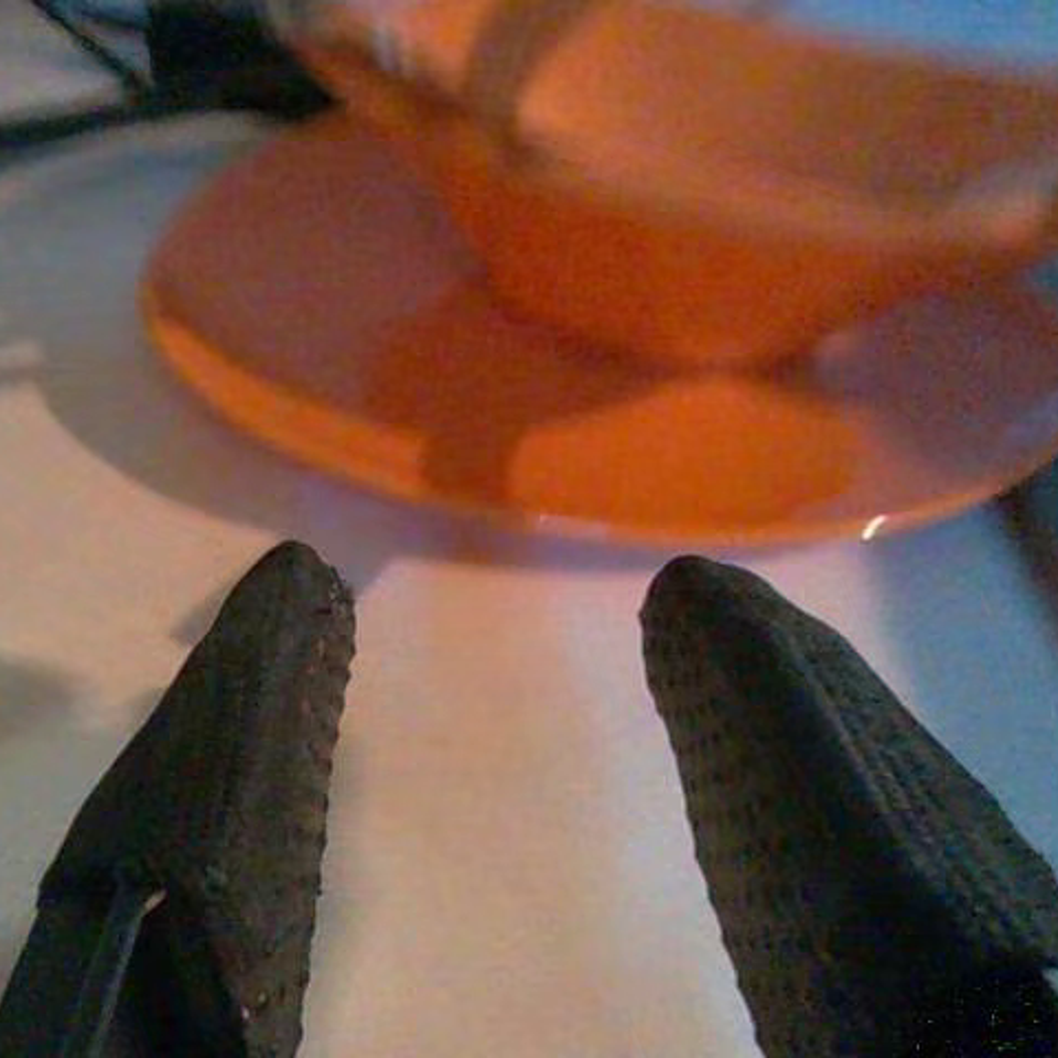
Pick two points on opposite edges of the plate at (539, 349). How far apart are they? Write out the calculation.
Actual size ≈ 20.0 cm
Edge pixels: (152, 253), (1029, 471)
Size in the image = √((1029 − 152)² + (471 − 253)²) = 904 px
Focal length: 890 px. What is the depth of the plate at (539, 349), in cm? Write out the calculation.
Distance from the camera = focal length × actual size ÷ size in the image = 890 × 20.0 ÷ 904 = 19.7 cm
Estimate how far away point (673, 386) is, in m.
0.20
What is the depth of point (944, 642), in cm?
16.7
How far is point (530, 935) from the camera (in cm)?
11.7
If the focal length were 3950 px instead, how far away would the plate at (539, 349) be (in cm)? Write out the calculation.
Distance from the camera = focal length × actual size ÷ size in the image = 3950 × 20.0 ÷ 904 = 87.4 cm
